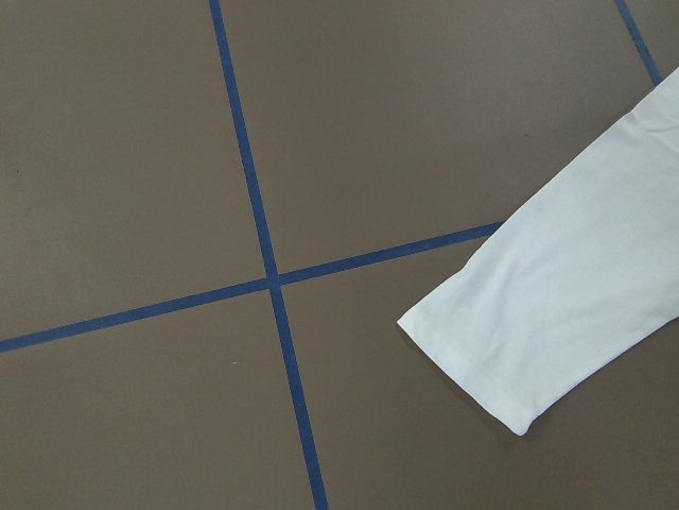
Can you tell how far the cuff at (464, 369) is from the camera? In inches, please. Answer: 16.0 in.
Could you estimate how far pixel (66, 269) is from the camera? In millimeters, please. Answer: Around 429 mm.
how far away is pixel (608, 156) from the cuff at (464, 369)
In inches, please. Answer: The distance is about 9.4 in.
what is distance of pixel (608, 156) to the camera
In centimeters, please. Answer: Maybe 45.4 cm.
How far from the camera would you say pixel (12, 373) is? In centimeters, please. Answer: Roughly 40.7 cm.
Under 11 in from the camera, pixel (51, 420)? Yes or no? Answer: No
